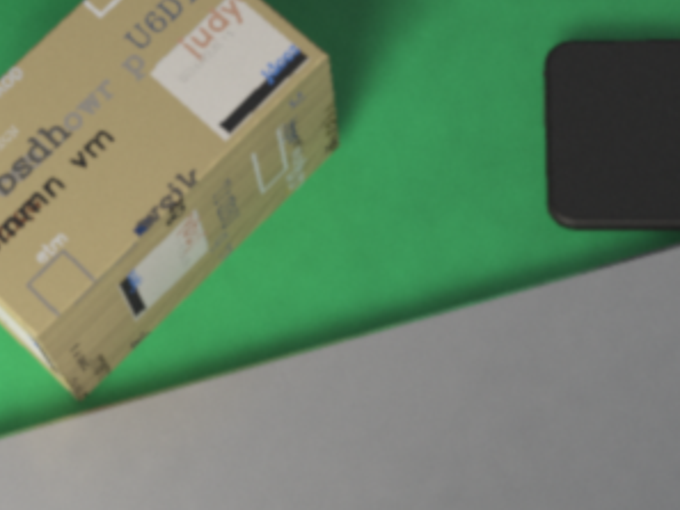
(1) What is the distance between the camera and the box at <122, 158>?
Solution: 584 mm
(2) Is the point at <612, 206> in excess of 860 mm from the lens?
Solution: no
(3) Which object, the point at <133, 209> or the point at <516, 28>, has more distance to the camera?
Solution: the point at <516, 28>
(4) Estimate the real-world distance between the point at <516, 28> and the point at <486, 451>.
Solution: 157 mm
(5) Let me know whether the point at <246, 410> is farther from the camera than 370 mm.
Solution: yes
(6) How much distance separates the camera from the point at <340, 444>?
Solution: 617 mm
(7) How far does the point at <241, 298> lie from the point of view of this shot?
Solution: 647 mm
